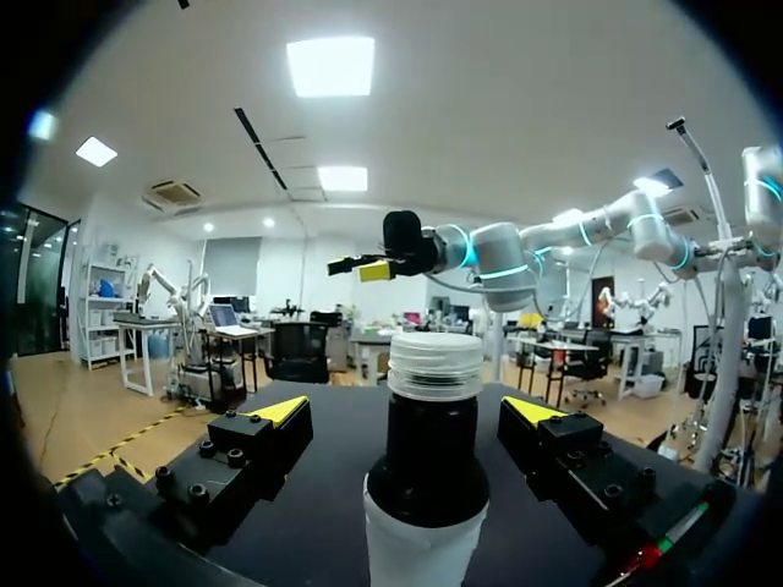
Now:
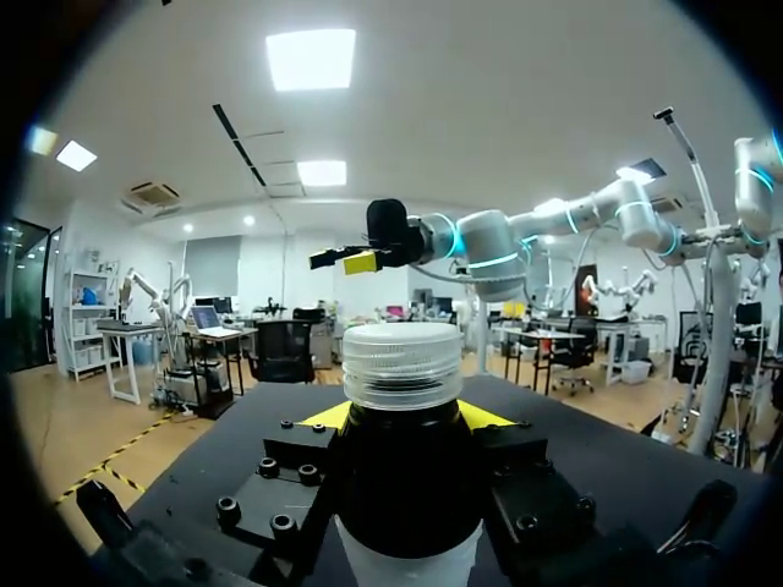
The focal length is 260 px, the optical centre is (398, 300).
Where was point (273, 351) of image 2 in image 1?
[289, 352]
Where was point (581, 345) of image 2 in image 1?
[595, 357]
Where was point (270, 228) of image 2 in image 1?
[291, 230]
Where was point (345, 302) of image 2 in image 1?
[363, 307]
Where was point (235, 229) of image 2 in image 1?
[255, 230]
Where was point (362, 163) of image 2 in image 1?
[382, 169]
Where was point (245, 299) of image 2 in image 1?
[263, 299]
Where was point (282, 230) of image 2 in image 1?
[302, 233]
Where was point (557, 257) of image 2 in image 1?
[575, 268]
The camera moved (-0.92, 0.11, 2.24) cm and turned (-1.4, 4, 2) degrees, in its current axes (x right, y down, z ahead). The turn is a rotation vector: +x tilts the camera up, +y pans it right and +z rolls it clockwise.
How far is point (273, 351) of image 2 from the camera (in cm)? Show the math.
Match in image 1: (289, 352)
Lens distortion: too large to triangulate
Depth: about 156.1 cm
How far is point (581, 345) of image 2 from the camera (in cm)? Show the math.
Match in image 1: (595, 357)
Lens distortion: too large to triangulate
Depth: about 258.7 cm
